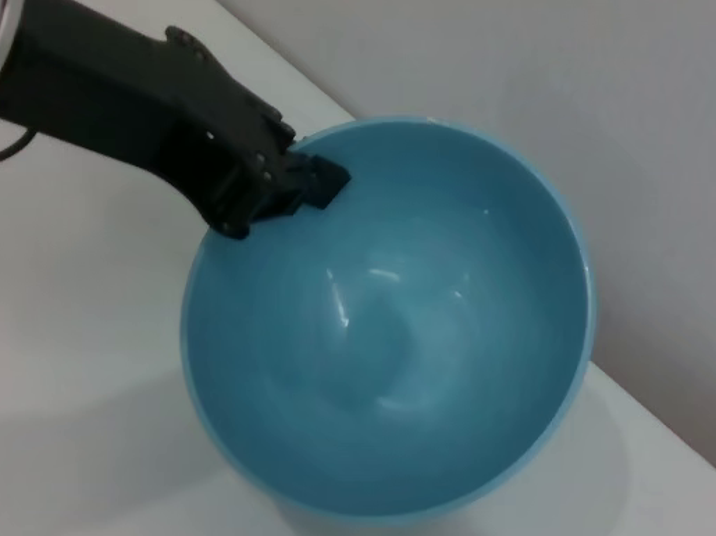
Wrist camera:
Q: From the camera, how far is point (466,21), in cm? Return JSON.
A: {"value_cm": 46}
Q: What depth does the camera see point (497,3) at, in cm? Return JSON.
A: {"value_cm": 43}
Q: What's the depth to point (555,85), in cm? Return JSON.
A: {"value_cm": 42}
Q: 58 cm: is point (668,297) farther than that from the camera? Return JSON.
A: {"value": false}
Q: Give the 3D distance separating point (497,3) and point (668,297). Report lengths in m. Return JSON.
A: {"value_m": 0.17}
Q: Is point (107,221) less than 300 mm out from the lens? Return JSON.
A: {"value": false}
